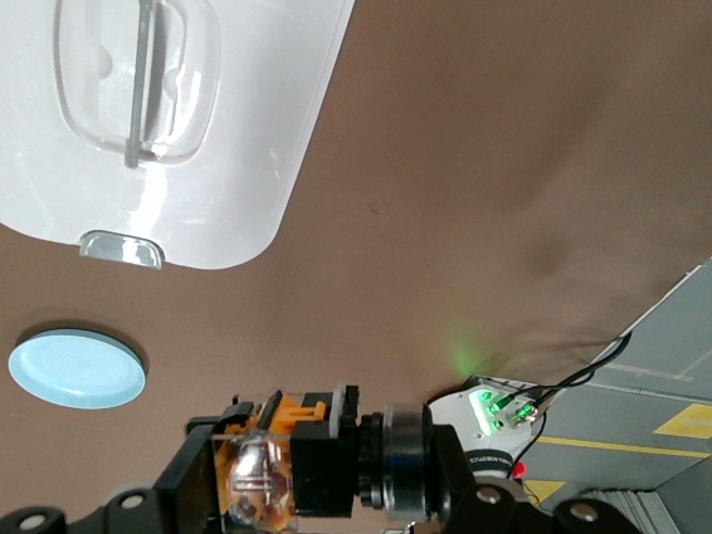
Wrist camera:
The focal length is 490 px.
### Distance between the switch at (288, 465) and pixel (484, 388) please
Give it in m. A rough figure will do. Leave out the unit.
0.79

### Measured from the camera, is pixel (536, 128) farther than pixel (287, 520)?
yep

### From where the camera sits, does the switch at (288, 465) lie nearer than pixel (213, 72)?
yep

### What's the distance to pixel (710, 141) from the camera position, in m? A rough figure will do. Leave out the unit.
0.58

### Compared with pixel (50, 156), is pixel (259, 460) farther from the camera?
nope

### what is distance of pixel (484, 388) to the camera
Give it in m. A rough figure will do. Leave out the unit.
0.87

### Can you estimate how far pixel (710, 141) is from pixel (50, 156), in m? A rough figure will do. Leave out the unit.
0.69

